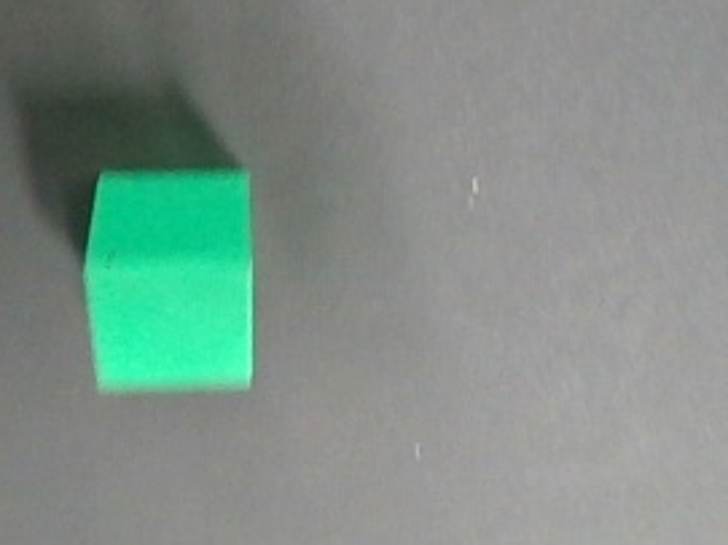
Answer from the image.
farther target (the spot at pixel (269, 22), the spot at pixel (643, 366)): spot at pixel (643, 366)
more distant of the spot at pixel (240, 522) / the spot at pixel (406, 178): spot at pixel (240, 522)
less depth (the spot at pixel (312, 323) vs the spot at pixel (492, 519)): spot at pixel (312, 323)
distance from camera to the spot at pixel (9, 186) (centimetres): 23.9
the spot at pixel (269, 22) to the spot at pixel (240, 522) straight line (centimetres): 16.5
